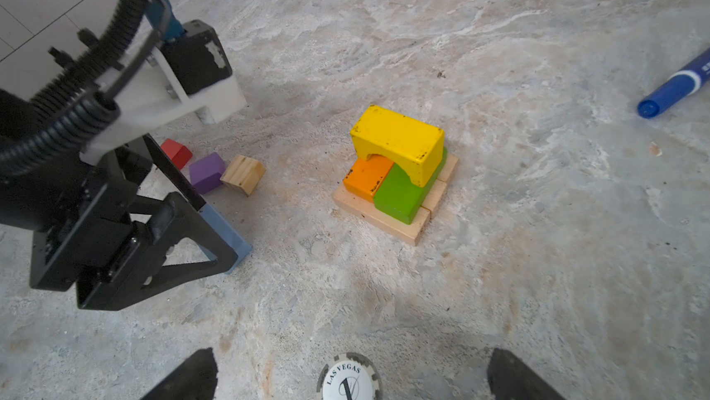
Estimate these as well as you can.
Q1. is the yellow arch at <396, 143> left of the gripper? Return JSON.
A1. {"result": false}

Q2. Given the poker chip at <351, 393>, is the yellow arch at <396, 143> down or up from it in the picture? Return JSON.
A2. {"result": "up"}

